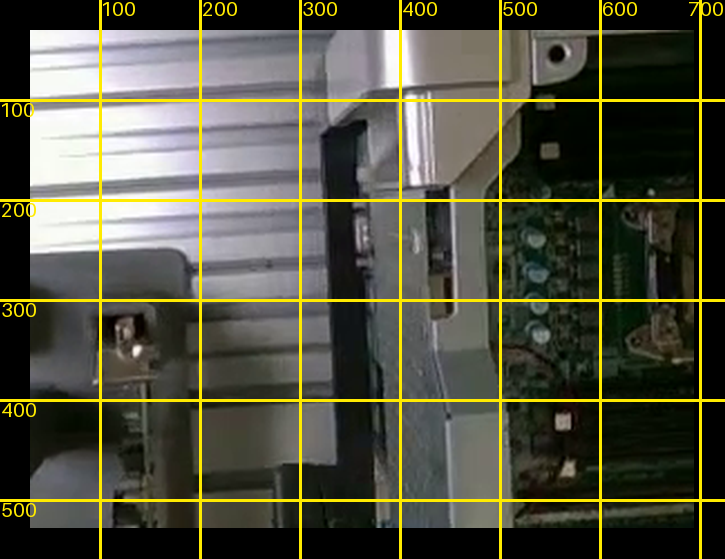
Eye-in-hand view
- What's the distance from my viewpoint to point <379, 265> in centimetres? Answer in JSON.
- {"result_cm": 34.3}
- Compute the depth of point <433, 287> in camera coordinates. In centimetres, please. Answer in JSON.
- {"result_cm": 25.7}
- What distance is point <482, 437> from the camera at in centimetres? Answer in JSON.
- {"result_cm": 24.5}
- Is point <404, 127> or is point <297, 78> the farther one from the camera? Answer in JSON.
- {"result": "point <297, 78>"}
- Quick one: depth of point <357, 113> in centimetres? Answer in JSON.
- {"result_cm": 30.3}
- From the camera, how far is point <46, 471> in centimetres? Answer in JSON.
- {"result_cm": 38.9}
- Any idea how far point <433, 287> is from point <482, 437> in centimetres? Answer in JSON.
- {"result_cm": 4.4}
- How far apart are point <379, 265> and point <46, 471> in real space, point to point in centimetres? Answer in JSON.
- {"result_cm": 18.2}
